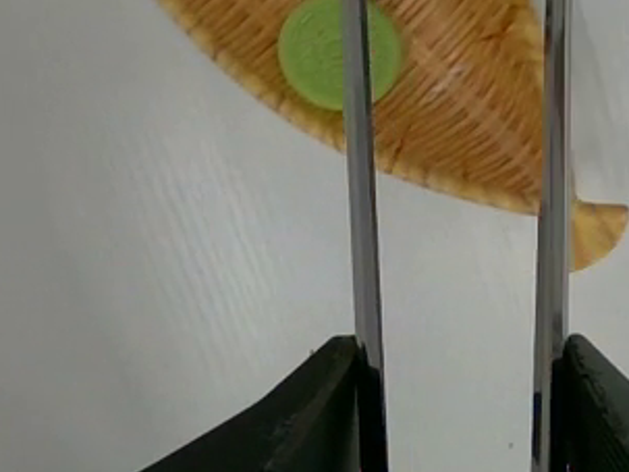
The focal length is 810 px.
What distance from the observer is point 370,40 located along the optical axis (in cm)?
30.0

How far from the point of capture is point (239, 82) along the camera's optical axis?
0.31 m

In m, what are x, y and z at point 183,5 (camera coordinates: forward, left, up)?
(0.307, 0.046, 0.083)

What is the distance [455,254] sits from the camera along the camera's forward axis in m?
0.34

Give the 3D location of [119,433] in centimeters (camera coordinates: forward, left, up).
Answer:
(39.3, 8.9, -9.1)

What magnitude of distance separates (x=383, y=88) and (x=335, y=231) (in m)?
0.07

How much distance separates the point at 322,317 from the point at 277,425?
0.26 meters

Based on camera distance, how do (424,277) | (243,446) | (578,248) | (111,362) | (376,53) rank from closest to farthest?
(243,446), (578,248), (376,53), (424,277), (111,362)

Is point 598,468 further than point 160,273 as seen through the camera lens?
No

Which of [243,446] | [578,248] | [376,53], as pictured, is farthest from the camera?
[376,53]

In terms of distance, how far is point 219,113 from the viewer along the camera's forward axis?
34.1 centimetres

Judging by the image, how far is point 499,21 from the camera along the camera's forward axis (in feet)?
0.94

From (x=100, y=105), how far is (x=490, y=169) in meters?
0.16

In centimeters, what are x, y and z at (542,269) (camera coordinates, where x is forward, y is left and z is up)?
(32.8, -9.5, -1.4)

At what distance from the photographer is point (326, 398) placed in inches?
4.47

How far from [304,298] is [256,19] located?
118mm

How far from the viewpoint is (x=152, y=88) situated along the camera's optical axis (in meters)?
0.34

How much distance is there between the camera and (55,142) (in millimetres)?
358

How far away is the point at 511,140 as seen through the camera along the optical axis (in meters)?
0.29

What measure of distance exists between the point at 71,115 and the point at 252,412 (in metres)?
0.27

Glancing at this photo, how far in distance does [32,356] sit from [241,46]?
17.8cm

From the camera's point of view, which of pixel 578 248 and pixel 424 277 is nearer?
pixel 578 248

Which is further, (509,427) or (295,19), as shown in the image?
(509,427)
